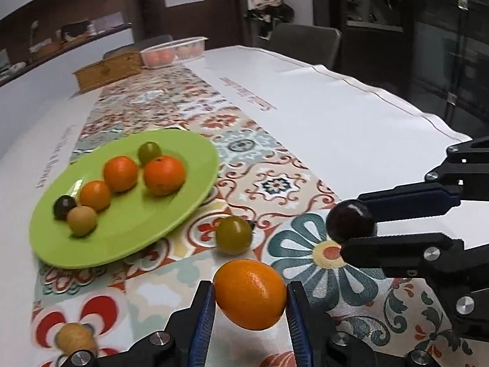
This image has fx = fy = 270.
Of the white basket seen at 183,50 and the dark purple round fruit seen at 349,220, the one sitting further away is the white basket.
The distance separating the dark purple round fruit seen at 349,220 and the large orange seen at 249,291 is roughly 6.1 cm.
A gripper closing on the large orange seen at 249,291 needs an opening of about 3.5 cm.
